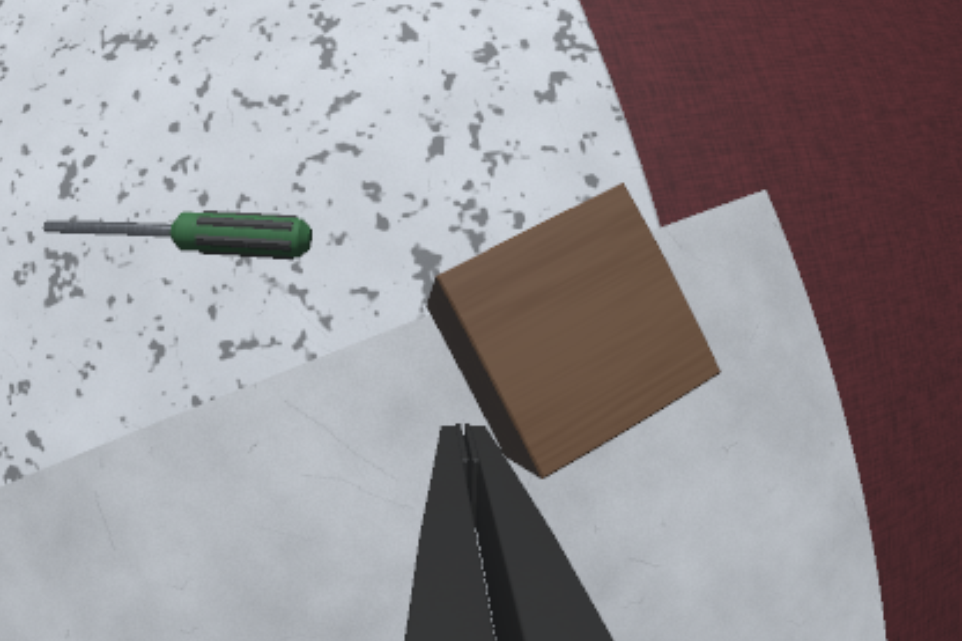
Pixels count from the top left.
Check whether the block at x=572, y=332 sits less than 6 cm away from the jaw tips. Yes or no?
Yes.

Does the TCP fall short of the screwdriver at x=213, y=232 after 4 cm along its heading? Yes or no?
Yes.

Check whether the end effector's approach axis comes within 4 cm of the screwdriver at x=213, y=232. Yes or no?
No.

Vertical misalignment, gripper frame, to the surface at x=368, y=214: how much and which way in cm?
Up by 4.6 cm.

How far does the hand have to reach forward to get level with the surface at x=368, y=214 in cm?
9.2 cm.

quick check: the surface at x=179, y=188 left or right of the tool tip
Left.

